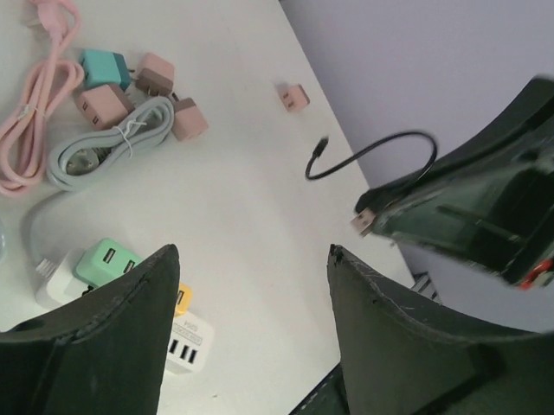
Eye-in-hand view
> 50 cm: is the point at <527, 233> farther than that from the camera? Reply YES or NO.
NO.
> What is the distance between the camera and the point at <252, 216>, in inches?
The point at <252, 216> sits about 20.1 in away.
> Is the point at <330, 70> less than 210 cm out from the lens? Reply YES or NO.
YES.
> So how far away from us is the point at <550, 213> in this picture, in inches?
Roughly 7.4 in.
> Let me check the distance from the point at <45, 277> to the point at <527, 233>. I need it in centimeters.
Looks like 34.4 cm.
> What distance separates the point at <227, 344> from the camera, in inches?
About 16.0 in.
